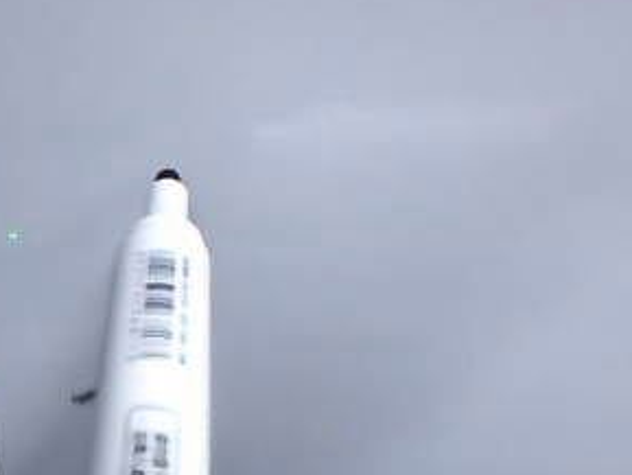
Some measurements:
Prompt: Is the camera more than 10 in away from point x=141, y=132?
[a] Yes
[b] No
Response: b

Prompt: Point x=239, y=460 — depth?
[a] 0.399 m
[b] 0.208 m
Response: b

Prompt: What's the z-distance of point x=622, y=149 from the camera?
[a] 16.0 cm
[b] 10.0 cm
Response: a

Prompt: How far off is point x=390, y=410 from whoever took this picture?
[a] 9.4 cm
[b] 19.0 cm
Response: b

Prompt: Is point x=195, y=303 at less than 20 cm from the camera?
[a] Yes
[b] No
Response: a

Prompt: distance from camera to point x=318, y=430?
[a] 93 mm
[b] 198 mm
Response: b

